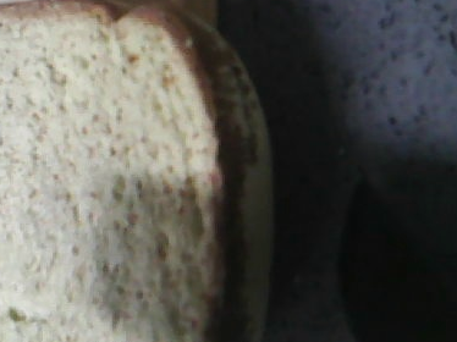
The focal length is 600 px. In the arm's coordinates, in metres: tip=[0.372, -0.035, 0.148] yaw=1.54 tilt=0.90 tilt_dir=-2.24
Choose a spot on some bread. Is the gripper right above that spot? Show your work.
Bread: at (83, 131)
Going straight down, the gripper lands at: (191, 252)
Gap right in the image ≈ -0.034 m
Gap up in the image ≈ 0.027 m
Image right, in the arm's axes = (cos(yaw), sin(yaw)) = (cos(1.54), sin(1.54)) = (0.031, 1.000)
Image up, in the arm's axes = (-sin(yaw), cos(yaw)) = (-1.000, 0.031)
Move = gap right * image right + gap up * image up = -0.034 * (0.031, 1.000) + 0.027 * (-1.000, 0.031) = (-0.028, -0.033) m
Target = tip + move = (0.372, -0.035) + (-0.028, -0.033) = (0.344, -0.068) m
Distance to move = sqrt((-0.028)^2 + (-0.033)^2) = 0.043 m
Lined up (within 0.02 m)? 0.043 >= 0.02, so no
